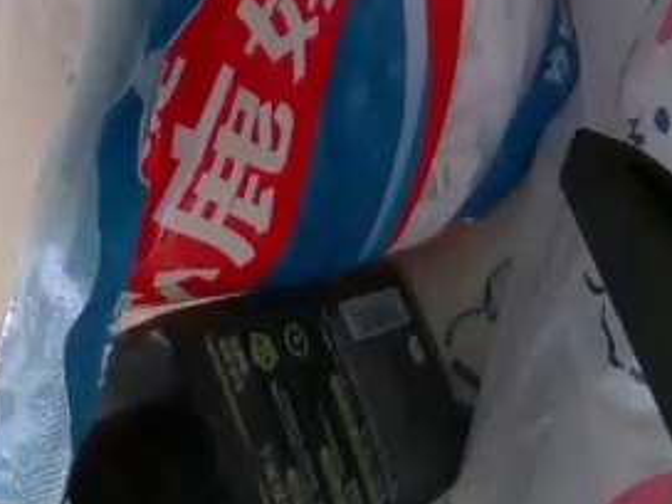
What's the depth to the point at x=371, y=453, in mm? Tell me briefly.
Approximately 192 millimeters.

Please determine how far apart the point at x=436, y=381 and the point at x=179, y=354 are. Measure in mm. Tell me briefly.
Roughly 87 millimeters.

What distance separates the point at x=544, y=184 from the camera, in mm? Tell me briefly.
213 millimeters, roughly.

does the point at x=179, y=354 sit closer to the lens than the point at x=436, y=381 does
Yes.

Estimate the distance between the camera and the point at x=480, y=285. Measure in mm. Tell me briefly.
I'd say 224 millimeters.

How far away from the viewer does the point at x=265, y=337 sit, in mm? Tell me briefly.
Depth: 175 millimeters.

